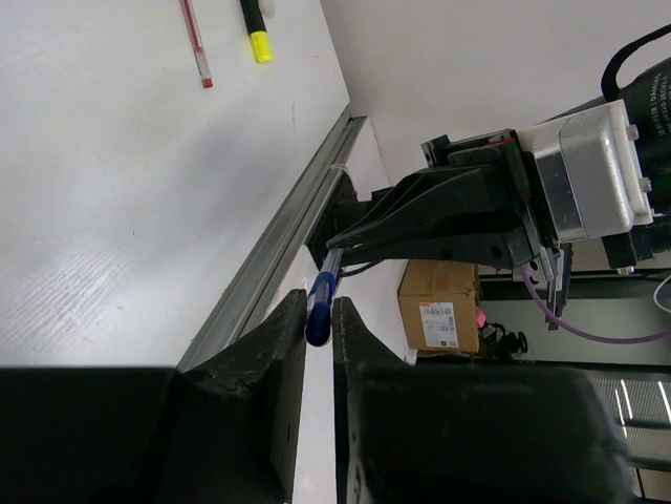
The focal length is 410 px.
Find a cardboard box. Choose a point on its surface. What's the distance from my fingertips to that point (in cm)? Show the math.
Where the fingertips would meet: pixel (318, 301), depth: about 14.9 cm
Cardboard box: pixel (438, 289), depth: about 92.1 cm
Ahead = object depth - fingertip depth = 92.1 - 14.9 = 77.2 cm
Right of the fingertips: about 23.7 cm
Down from the fingertips: about 5.8 cm
Straight-line distance = sqrt(ahead^2 + right^2 + down^2) = sqrt(77.2^2 + 23.7^2 + 5.8^2) = 81.0 cm
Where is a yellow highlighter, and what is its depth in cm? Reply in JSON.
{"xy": [253, 15], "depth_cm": 47.2}
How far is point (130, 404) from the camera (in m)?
0.03
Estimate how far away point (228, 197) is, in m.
0.43
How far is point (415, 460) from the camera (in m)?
0.03
